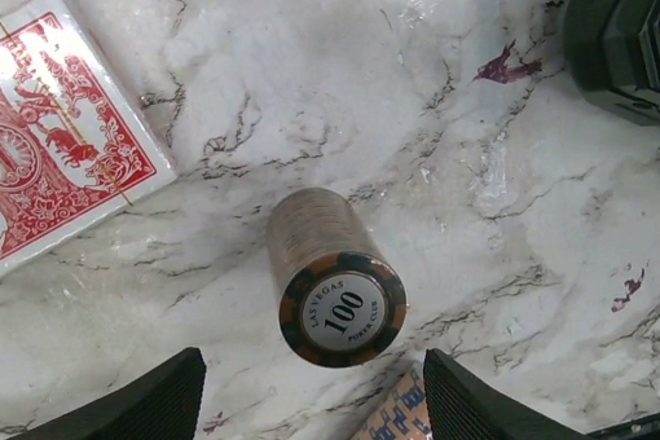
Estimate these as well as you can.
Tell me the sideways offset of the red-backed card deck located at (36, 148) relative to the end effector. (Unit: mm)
Left: 91 mm.

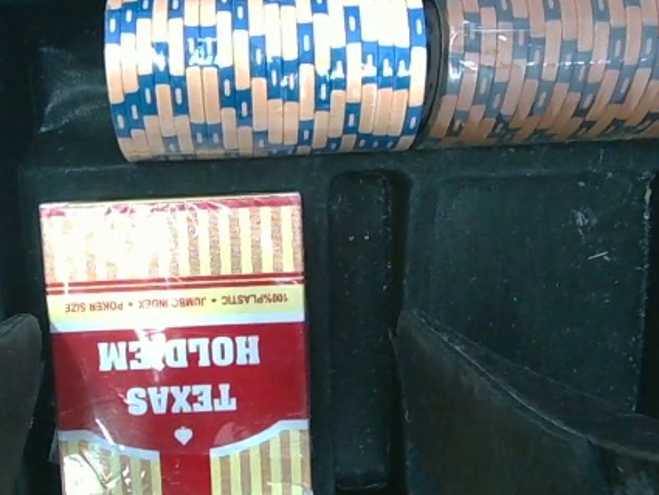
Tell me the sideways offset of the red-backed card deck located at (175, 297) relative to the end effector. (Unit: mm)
Left: 11 mm.

